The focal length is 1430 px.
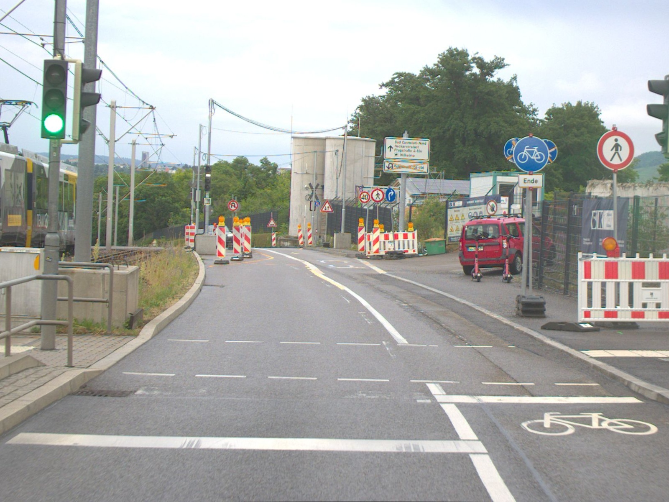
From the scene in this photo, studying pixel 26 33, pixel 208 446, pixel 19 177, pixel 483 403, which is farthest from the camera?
pixel 19 177

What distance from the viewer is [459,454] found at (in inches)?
379

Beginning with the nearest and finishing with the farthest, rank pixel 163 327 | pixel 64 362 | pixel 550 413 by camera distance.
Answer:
1. pixel 550 413
2. pixel 64 362
3. pixel 163 327

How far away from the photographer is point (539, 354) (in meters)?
17.1

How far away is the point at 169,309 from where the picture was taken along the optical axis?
22671 mm

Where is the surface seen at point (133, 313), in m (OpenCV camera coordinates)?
(-2.65, 0.82, 18.89)

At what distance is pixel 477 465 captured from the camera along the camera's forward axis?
914 centimetres

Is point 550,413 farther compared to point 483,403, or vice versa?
point 483,403

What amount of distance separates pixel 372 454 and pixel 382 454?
12 centimetres

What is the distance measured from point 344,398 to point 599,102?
9.87 meters

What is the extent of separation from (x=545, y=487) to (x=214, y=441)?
2627 millimetres

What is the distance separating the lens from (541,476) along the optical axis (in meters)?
8.75

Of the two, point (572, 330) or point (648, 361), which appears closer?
point (648, 361)

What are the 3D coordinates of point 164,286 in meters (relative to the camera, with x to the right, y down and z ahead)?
(-3.00, 0.62, 25.41)

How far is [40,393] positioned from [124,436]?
157 centimetres

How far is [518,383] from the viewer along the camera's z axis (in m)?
14.1

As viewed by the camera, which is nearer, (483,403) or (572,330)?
(483,403)

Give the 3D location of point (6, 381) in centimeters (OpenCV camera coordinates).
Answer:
(-272, 108, 1191)

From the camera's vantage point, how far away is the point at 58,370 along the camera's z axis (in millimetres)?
13222

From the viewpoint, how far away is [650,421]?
11.2 meters

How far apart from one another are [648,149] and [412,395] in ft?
32.0

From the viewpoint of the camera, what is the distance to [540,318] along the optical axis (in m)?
23.3

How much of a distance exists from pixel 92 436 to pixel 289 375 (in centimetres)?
428
